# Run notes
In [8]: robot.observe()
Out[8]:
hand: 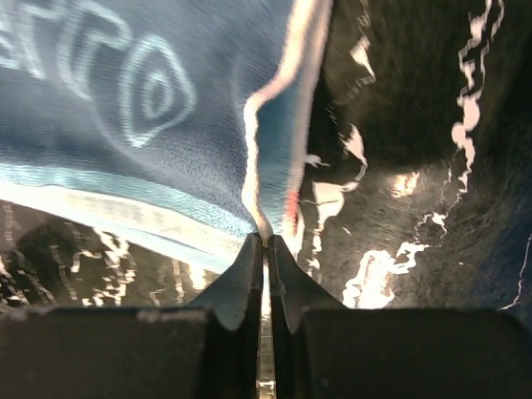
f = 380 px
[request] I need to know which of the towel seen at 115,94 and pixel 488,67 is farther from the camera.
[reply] the towel seen at 115,94
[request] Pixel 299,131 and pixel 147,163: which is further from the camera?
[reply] pixel 147,163
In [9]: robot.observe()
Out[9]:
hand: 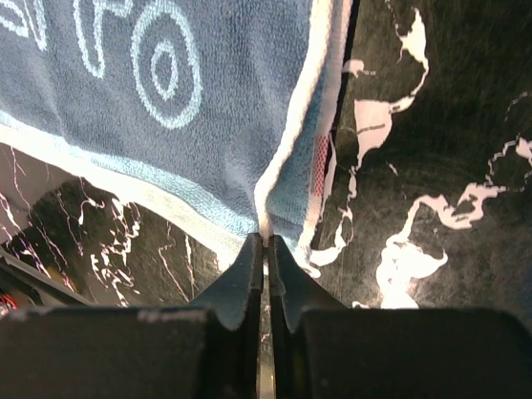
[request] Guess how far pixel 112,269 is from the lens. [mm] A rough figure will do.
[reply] 299 millimeters
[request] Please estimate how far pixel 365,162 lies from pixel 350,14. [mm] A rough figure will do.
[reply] 51 millimeters
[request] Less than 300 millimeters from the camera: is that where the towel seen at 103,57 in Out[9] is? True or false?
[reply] true
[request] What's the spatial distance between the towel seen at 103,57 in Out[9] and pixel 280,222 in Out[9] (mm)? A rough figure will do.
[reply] 108 millimeters
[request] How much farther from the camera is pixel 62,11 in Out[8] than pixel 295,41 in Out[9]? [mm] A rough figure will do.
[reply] 34 millimeters
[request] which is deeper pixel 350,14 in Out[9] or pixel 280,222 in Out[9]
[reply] pixel 280,222 in Out[9]
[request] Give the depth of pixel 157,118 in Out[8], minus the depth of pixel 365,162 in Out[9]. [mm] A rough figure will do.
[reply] 33 millimeters
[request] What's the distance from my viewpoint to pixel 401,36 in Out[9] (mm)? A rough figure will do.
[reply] 108 millimeters
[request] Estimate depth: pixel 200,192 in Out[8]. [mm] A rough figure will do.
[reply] 183 millimeters
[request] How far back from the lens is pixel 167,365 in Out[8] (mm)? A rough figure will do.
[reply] 31 millimeters
